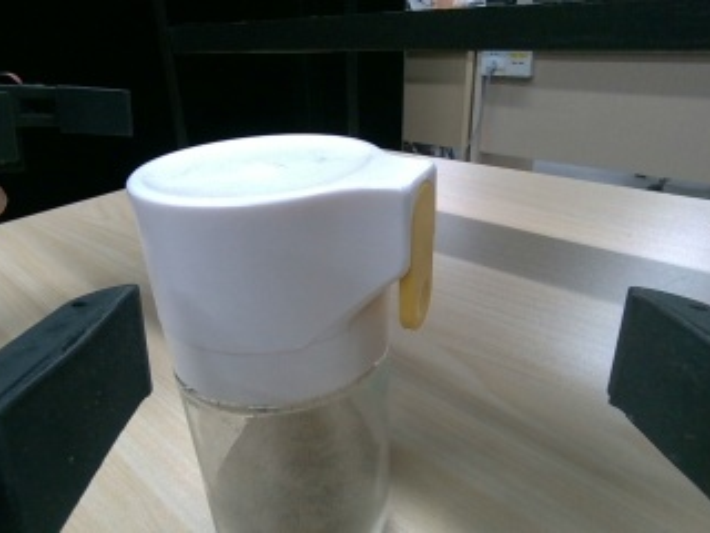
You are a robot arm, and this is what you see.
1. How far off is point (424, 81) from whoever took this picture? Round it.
75 inches from the camera.
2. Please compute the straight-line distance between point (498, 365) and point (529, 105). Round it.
Around 65 inches, point to point.
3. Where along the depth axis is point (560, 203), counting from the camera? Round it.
The camera is 19 inches from point (560, 203).
